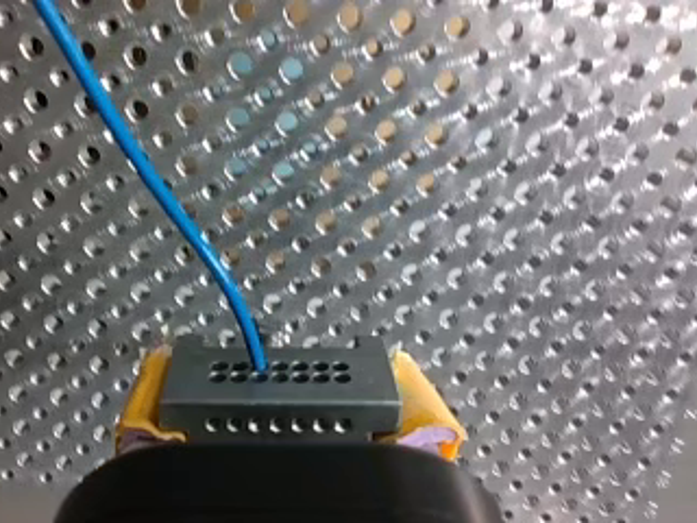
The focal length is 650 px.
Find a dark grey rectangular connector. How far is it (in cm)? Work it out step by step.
Location: (323, 397)
Opposite edges: (164, 388), (395, 388)
Size in pixels = 395 - 164 = 231 px
True size ≈ 4.1 cm
Distance from the camera = focal length × true size / size in pixels = 650 × 4.1 / 231 = 11.5 cm
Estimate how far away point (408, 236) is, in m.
0.282
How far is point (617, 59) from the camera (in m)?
0.249
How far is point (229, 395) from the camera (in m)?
0.113
